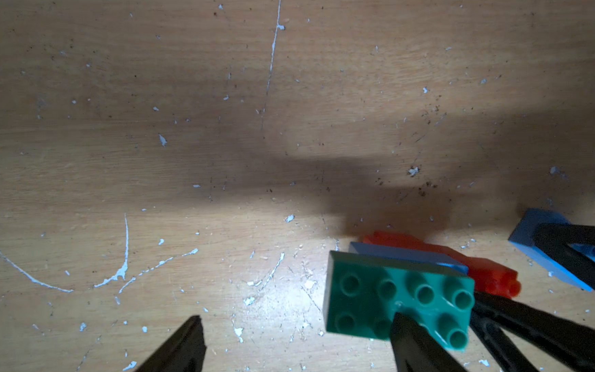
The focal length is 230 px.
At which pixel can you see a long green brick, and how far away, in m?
(384, 294), 0.092 m

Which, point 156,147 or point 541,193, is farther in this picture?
point 541,193

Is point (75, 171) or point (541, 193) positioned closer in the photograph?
point (75, 171)

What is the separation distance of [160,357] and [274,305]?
116mm

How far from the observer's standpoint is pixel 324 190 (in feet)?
0.57

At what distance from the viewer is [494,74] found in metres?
0.18

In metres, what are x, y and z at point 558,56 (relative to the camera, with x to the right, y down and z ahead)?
(0.199, -0.092, 0.183)

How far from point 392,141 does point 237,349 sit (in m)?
0.20

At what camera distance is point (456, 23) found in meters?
0.17

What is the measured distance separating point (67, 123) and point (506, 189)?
33.1cm

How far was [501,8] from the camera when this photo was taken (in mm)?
176

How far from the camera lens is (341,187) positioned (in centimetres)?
17.6

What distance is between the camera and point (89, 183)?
0.16 meters

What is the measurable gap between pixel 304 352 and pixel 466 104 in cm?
22.3

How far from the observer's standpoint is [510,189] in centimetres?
18.8

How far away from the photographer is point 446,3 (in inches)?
6.79

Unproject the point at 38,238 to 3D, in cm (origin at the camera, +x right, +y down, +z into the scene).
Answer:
(-18.8, 3.6, 16.1)
